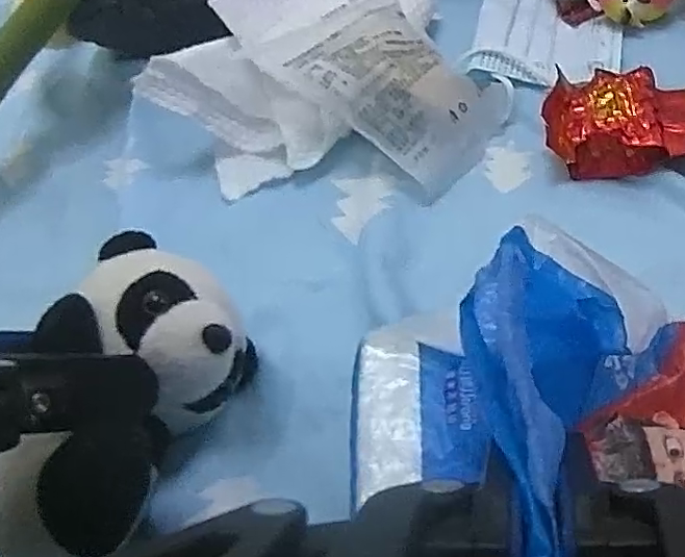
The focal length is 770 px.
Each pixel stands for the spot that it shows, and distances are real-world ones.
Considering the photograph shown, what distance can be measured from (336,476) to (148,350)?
63 mm

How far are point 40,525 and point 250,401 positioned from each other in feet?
0.275

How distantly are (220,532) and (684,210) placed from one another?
0.210 meters

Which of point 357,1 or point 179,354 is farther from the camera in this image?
point 357,1

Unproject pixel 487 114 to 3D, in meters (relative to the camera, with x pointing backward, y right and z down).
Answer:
(-0.299, 0.057, -0.066)

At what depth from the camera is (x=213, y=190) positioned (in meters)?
0.321

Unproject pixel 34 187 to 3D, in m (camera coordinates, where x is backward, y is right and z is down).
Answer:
(-0.370, -0.158, -0.044)

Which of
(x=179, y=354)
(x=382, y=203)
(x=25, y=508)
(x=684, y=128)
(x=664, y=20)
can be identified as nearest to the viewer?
(x=25, y=508)

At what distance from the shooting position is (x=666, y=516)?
8.3cm

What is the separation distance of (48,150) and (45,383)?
0.246 meters

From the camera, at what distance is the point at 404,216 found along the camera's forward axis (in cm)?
28.0

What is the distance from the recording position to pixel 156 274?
21.7 centimetres

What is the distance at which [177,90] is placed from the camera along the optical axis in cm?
31.0

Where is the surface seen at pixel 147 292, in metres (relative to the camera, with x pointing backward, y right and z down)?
(-0.214, -0.056, 0.004)

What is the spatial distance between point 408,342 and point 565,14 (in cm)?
23.0

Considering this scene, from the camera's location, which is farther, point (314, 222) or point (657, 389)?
point (314, 222)

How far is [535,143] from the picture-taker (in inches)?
11.35

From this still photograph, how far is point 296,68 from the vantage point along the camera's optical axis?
11.81 inches

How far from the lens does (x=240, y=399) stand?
0.805 feet

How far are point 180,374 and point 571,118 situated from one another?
0.163 m

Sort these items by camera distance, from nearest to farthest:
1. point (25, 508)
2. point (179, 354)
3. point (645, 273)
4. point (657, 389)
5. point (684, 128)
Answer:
point (657, 389), point (25, 508), point (179, 354), point (645, 273), point (684, 128)

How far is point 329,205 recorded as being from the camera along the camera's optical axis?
29.4 cm
